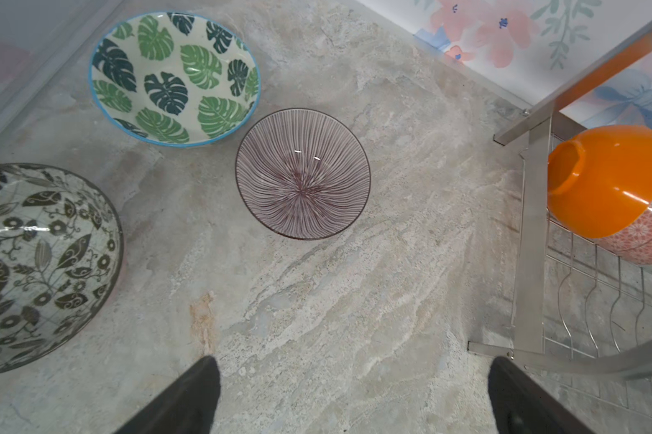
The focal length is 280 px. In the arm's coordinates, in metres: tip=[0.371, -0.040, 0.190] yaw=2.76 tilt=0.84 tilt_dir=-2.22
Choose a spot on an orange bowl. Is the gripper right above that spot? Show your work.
Orange bowl: at (607, 168)
Spot straight below the gripper: (298, 336)
Gap right in the picture ≈ 0.266 m
Gap up in the picture ≈ 0.138 m
Picture right, in the arm's axes = (cos(yaw), sin(yaw)) = (cos(2.76), sin(2.76)) = (-0.928, 0.372)
Picture up, in the arm's axes = (-sin(yaw), cos(yaw)) = (-0.372, -0.928)
Move = gap right × picture right + gap up × picture up = 0.266 × (-0.928, 0.372) + 0.138 × (-0.372, -0.928) = (-0.298, -0.029) m
Goal = tip + move = (0.371, -0.040) + (-0.298, -0.029) = (0.073, -0.069) m
Distance to move = √((-0.298)² + (-0.029)²) = 0.299 m
Lined up (within 0.02 m)? 0.299 ≥ 0.02, so no
